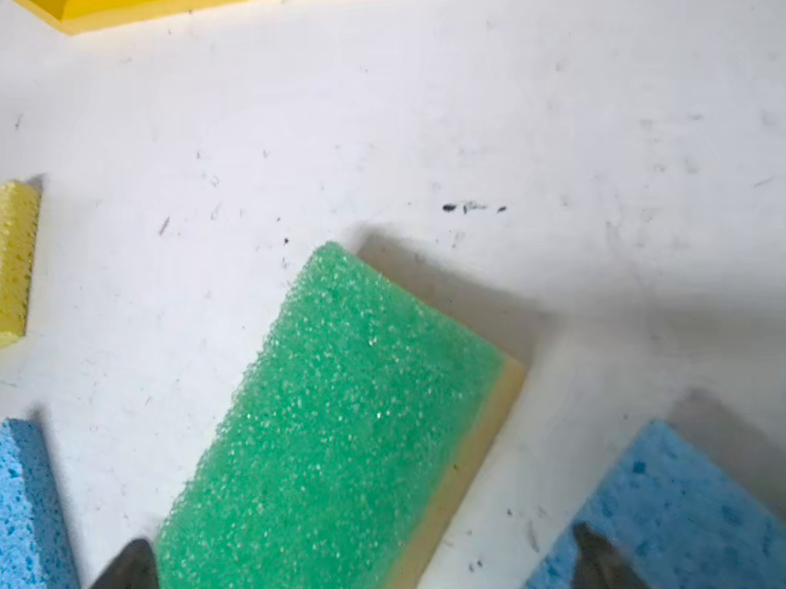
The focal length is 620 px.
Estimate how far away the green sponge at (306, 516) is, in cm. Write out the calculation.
Physical span ≈ 7.0 cm
Edge pixels: (201, 461), (417, 575)
Span in the image = √((417 - 201)² + (575 - 461)²) = 244 px
Depth = focal length · physical span / span in the image = 620 · 7.0 / 244 = 17.8 cm
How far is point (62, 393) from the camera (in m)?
0.26
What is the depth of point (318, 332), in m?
0.18
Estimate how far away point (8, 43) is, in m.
0.40
